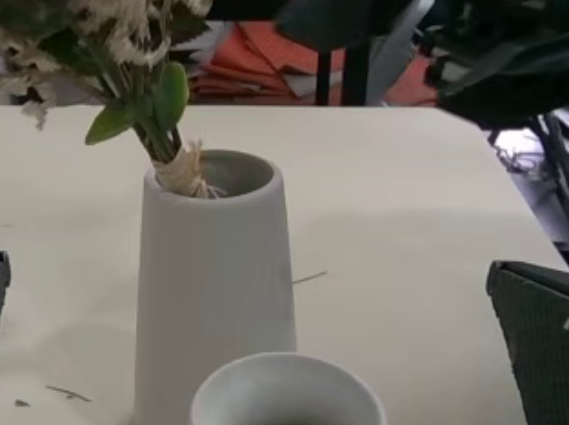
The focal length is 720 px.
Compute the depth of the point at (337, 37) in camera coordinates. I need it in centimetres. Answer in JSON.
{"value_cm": 30.7}
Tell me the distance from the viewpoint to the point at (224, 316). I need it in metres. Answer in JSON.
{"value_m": 0.285}
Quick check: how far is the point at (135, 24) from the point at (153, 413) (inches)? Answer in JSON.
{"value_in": 6.7}
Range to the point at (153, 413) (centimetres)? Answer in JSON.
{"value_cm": 30.4}
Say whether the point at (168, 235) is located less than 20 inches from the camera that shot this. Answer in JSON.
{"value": true}
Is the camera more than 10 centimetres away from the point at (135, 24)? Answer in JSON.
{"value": true}
